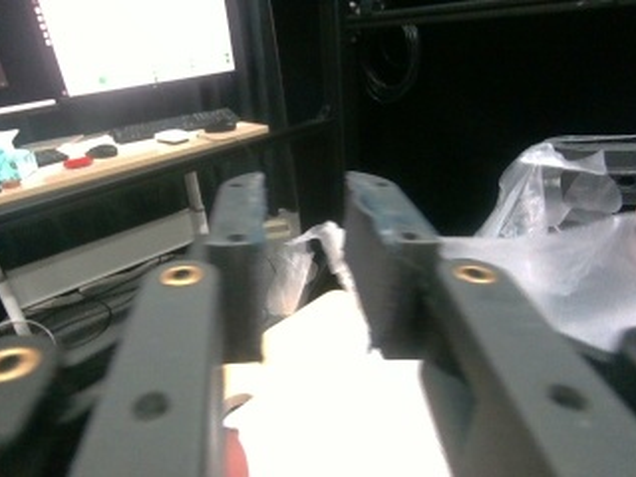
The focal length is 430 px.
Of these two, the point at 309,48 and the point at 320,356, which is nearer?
the point at 320,356

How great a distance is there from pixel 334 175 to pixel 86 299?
1.221 m

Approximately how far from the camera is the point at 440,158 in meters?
1.362

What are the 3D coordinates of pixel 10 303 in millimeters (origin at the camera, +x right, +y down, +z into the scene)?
(-1013, 213, 1337)

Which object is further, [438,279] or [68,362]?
[438,279]

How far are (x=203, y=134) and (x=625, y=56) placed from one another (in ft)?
3.549

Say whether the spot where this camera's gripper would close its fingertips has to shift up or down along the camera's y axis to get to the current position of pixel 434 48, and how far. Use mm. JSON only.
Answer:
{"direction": "up", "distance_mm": 535}

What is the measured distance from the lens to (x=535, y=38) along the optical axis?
1077 mm

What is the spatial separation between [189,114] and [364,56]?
27.64 inches

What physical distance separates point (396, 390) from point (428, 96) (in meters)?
1.068

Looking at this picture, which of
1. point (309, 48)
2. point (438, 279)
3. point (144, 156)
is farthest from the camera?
point (309, 48)

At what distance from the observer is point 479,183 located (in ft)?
4.307

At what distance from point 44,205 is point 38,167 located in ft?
1.120

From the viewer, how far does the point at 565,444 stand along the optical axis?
4.9cm

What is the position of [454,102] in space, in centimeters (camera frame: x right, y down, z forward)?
(38.8, -39.1, 127.1)

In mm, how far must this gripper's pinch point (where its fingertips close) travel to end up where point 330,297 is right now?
512

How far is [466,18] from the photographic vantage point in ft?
3.386

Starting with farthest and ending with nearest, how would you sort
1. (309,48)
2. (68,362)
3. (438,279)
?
(309,48)
(438,279)
(68,362)

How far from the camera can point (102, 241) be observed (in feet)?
5.054

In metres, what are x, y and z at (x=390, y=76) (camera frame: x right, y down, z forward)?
(0.222, -0.503, 1.360)

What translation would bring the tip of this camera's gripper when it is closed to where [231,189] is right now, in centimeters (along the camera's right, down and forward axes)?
(-1.9, -0.9, 0.8)

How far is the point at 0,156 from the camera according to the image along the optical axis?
1.018m

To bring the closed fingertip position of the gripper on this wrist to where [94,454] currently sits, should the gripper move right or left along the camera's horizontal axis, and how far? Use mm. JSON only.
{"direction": "left", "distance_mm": 20}

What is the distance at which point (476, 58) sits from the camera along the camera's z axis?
1.186 m

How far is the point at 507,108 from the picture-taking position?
1181 mm

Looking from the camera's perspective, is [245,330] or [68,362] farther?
[245,330]

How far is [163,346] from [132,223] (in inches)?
68.53
